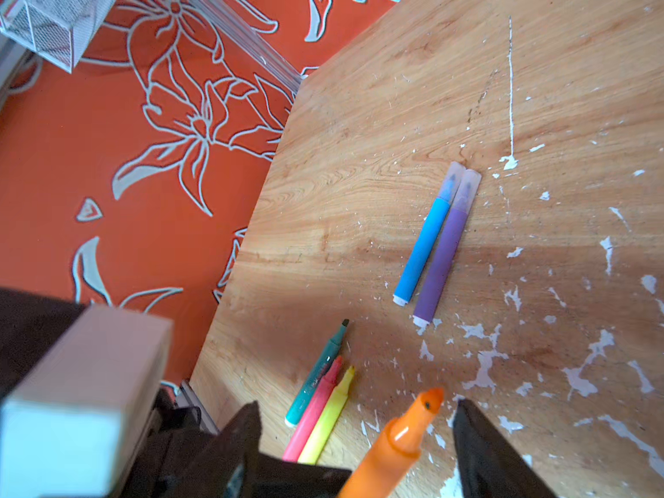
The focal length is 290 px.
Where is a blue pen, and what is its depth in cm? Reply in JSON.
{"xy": [432, 225], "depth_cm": 26.4}
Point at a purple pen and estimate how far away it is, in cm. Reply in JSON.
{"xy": [460, 207], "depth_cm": 25.0}
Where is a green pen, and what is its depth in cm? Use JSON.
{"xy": [334, 343], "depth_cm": 30.4}
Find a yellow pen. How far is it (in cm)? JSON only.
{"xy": [326, 422], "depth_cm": 27.3}
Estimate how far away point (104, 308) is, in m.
0.08
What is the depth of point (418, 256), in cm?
26.2
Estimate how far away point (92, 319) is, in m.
0.07
